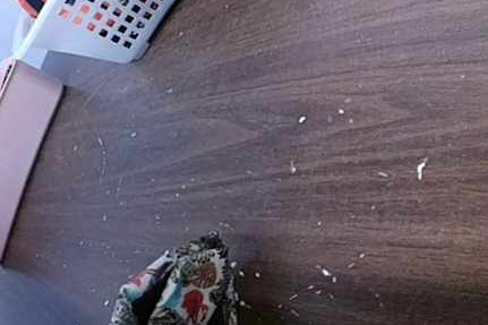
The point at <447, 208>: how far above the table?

about 0.0 cm

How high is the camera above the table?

about 13.8 cm

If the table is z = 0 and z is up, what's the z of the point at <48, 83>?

about 2.9 cm

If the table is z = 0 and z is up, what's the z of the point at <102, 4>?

about 6.5 cm

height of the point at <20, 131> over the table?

about 4.1 cm

